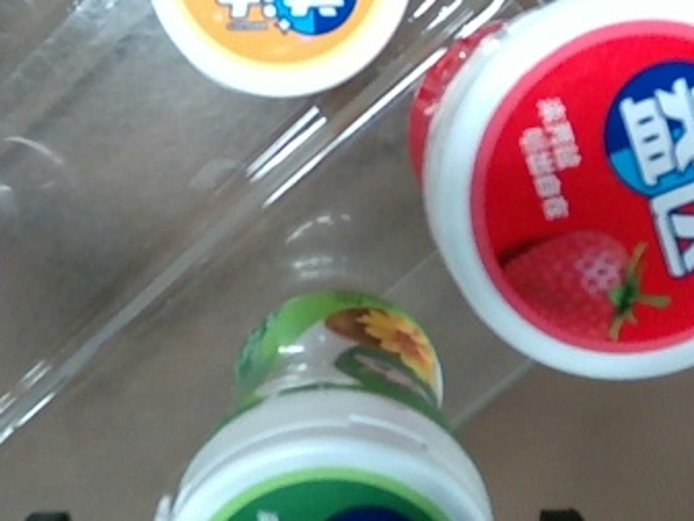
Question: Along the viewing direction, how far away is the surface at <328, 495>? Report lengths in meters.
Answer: 0.118 m

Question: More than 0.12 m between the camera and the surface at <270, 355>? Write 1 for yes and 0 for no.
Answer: 1

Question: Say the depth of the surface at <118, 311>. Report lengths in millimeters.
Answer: 352 mm

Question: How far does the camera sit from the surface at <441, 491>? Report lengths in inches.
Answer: 4.7 in

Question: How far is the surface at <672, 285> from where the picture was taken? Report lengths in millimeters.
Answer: 109 mm

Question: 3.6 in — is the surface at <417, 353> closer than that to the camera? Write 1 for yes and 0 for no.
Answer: 0

